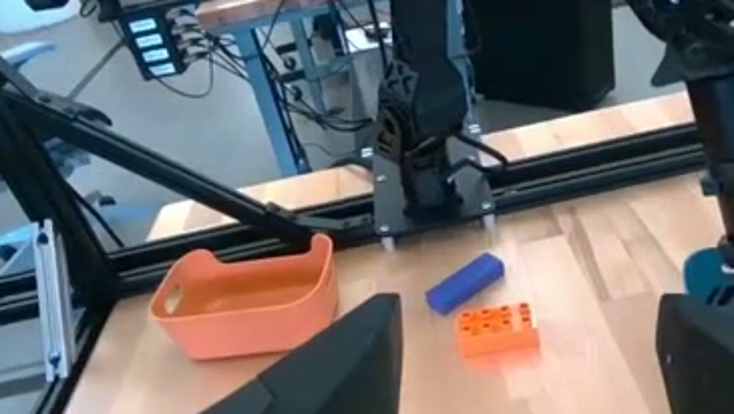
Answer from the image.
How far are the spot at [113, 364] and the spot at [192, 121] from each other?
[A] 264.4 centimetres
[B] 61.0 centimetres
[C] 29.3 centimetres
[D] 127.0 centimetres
[A] 264.4 centimetres
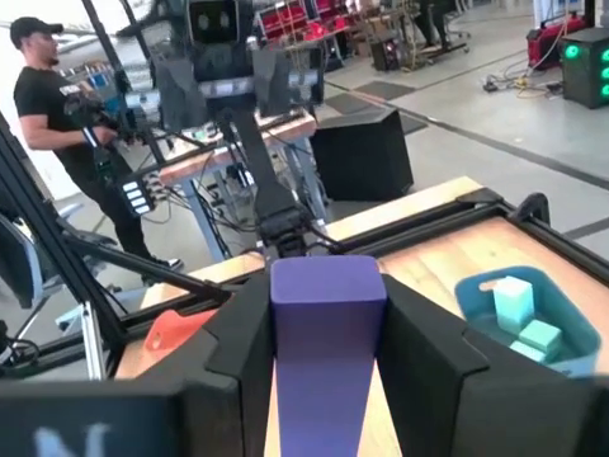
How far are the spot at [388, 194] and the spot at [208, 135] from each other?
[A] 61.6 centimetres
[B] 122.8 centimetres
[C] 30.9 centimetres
[B] 122.8 centimetres
